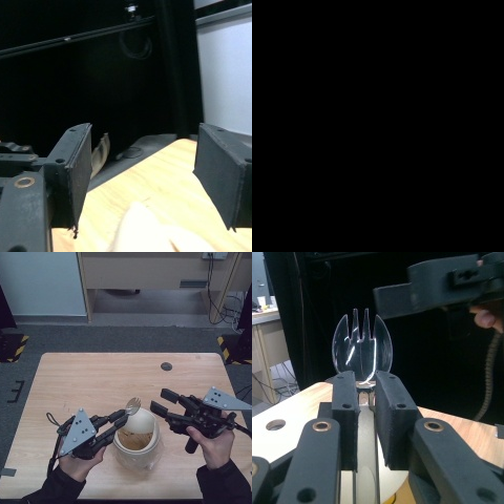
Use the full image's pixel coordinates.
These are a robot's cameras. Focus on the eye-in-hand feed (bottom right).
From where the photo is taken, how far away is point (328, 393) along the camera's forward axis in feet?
2.224

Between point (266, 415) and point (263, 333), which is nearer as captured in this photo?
point (266, 415)

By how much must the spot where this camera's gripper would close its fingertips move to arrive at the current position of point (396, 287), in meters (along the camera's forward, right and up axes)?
(0.073, 0.023, 0.080)

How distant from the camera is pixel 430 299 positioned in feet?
0.447

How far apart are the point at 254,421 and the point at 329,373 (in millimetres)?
1192

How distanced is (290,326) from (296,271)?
1.112 feet

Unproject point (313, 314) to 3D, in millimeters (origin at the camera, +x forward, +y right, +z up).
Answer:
(1478, -433, 426)

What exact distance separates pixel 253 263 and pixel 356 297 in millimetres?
3288

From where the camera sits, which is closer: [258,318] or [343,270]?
[343,270]

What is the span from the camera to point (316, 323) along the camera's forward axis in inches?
59.85

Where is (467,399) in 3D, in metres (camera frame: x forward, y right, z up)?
(1.206, 0.434, -0.106)

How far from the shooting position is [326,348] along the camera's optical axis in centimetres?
161.5

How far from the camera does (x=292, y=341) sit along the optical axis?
1463mm

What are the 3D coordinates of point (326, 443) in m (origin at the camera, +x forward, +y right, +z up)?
(0.062, -0.014, -0.018)

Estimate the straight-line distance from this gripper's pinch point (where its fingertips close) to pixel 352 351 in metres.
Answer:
0.031

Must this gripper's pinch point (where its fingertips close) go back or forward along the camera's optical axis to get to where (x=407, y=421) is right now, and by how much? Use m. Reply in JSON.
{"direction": "back", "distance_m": 0.035}

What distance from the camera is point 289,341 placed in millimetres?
1446

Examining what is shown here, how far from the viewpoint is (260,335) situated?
149.6 cm

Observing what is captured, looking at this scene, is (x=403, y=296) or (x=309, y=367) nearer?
(x=403, y=296)

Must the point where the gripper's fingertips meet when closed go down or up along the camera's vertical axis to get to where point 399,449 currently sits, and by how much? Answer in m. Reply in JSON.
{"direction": "down", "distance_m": 0.017}

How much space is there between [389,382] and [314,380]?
5.363 ft

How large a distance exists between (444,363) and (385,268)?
582 millimetres

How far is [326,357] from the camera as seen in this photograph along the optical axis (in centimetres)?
165.0

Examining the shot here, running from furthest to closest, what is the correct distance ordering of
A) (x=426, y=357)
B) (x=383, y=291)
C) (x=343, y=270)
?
(x=343, y=270)
(x=426, y=357)
(x=383, y=291)

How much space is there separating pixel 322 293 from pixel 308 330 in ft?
0.851

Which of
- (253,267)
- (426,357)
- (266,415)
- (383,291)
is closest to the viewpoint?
(383,291)

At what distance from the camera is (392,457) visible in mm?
82
